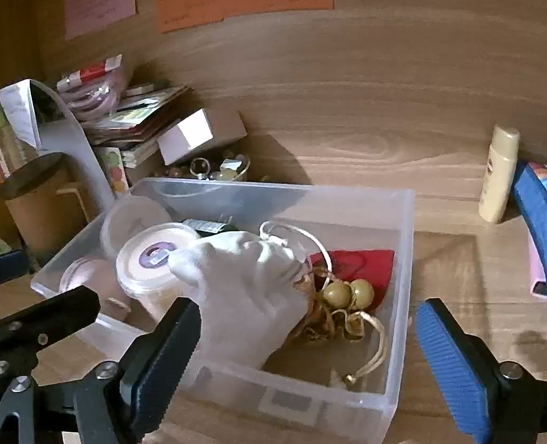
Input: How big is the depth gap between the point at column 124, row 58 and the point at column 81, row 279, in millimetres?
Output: 123
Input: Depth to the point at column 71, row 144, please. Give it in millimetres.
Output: 311
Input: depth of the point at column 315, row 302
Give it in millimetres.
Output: 201
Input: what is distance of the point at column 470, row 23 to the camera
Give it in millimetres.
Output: 231
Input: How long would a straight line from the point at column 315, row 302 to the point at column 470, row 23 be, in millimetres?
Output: 291
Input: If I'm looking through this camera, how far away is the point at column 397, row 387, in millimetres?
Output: 111
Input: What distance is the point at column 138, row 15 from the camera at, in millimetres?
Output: 328
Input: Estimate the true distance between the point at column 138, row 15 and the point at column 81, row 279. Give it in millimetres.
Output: 320
